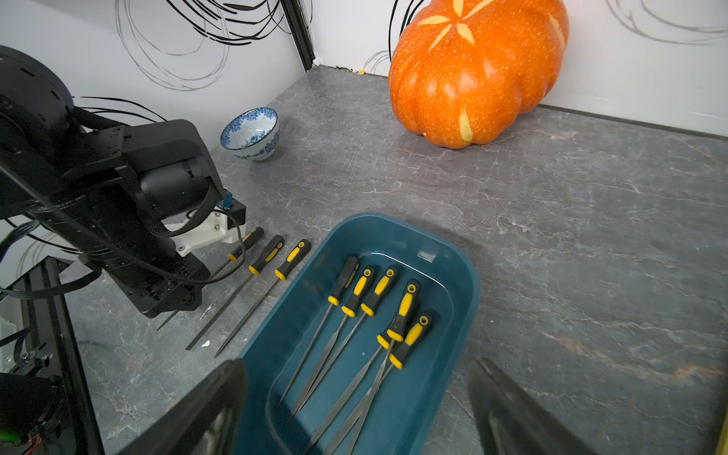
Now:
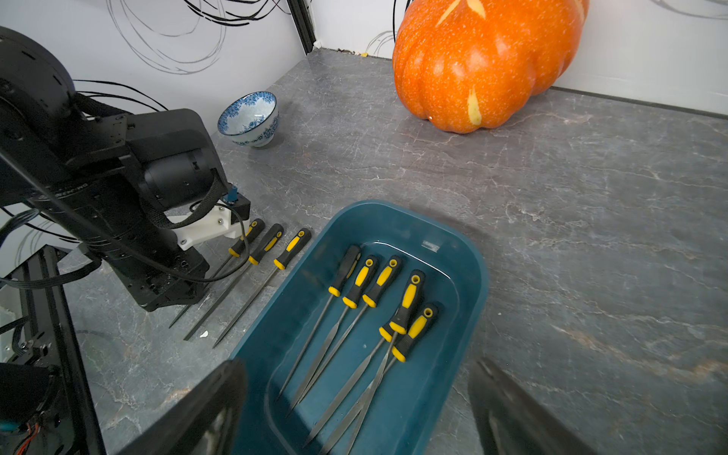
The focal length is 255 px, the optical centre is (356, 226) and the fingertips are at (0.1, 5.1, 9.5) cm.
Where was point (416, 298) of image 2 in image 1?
[413, 306]
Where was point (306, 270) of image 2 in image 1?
[307, 280]
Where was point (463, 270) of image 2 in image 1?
[457, 279]
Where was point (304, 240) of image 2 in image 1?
[304, 251]
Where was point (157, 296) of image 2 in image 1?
[157, 302]
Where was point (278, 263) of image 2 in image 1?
[279, 273]
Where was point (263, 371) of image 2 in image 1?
[264, 379]
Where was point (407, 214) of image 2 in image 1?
[403, 226]
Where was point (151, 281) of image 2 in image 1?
[151, 288]
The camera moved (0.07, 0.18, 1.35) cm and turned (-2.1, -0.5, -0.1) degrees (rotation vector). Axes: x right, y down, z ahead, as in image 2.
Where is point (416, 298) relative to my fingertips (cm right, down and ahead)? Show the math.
Match in image 1: (413, 306)
Lens distortion: small
Corrected for the turn = (413, 306) rotated by (2.1, 0.5, 0.1) degrees = (415, 296)
Parallax in y = 296 − 298 = -2 px, too small to triangulate
Depth ≈ 25.4 cm
Right of the camera ≈ 6.0 cm
Down from the camera ≈ 6.7 cm
Offset = (right, down, depth) − fingertips = (6.0, 6.7, 25.4) − (0.1, 5.1, 9.5) = (5.9, 1.6, 15.9) cm
Would the fingertips close on that exact spot? no
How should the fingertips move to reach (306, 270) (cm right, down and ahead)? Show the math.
Match in image 1: (307, 280)
Lens distortion: small
Corrected for the turn = (307, 280) rotated by (2.1, 0.5, 0.1) degrees = (310, 270)
Parallax in x = 310 − 306 = 4 px, too small to triangulate
Depth ≈ 26.6 cm
Right of the camera ≈ -5.2 cm
Down from the camera ≈ 4.2 cm
Offset = (right, down, depth) − fingertips = (-5.2, 4.2, 26.6) − (0.1, 5.1, 9.5) = (-5.3, -0.9, 17.1) cm
Would the fingertips close on that exact spot? no
